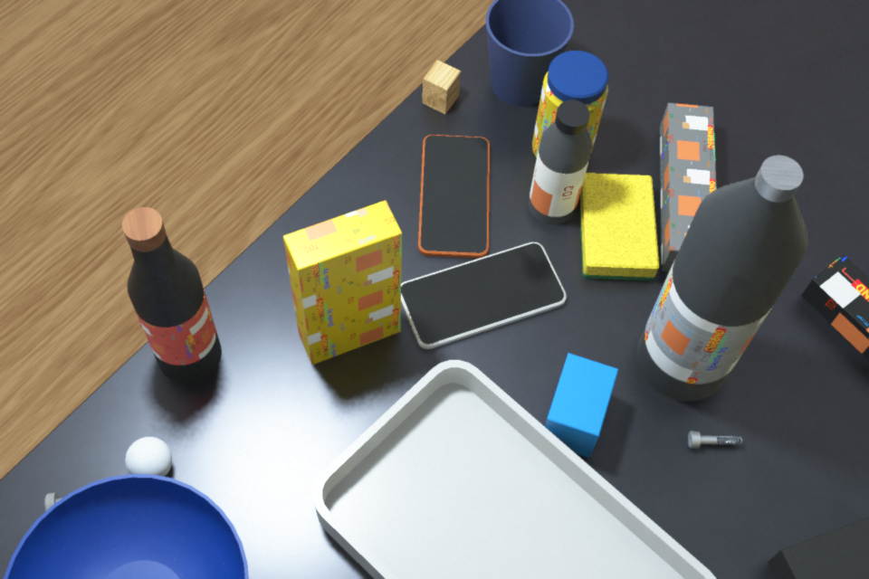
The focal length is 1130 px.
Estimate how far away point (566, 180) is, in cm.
107.2
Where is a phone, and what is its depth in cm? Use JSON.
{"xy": [481, 295], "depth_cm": 109.0}
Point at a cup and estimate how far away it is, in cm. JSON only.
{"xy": [525, 35], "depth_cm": 120.8}
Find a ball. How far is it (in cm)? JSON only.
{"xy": [148, 457], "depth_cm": 96.8}
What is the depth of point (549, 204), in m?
1.110
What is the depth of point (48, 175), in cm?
210.9
